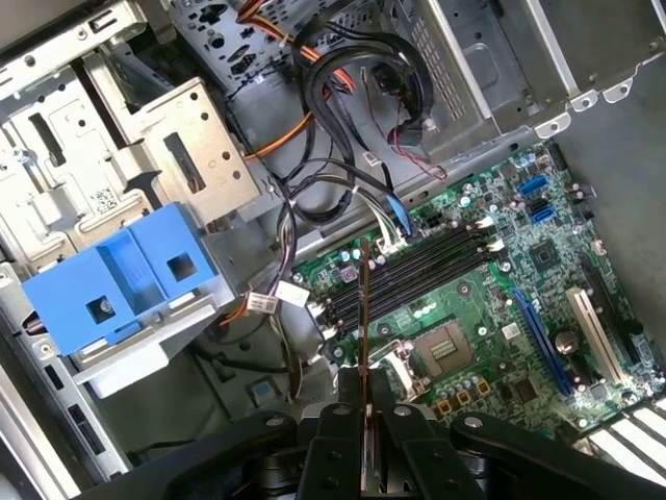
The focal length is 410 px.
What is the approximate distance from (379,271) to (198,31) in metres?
0.21

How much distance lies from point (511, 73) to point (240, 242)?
262 millimetres

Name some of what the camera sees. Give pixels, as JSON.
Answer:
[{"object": "loose black cables", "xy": [321, 92]}]

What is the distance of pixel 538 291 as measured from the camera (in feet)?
1.13

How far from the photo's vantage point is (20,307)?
19.2 cm

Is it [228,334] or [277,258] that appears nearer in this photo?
[277,258]

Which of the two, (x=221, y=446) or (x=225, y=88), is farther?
(x=225, y=88)

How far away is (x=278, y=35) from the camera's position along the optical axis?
0.851 ft

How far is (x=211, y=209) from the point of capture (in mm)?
192

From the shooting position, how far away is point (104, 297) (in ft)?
0.63

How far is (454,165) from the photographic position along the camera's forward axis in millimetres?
342

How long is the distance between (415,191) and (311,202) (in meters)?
0.09

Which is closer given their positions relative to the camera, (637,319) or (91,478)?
(91,478)

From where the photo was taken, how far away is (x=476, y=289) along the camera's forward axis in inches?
13.55

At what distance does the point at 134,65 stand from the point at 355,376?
198 millimetres

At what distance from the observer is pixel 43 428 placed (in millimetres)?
188

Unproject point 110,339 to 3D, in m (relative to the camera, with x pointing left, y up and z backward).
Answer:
(0.107, -0.041, -0.197)

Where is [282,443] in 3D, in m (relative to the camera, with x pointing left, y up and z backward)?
(0.013, -0.047, -0.101)
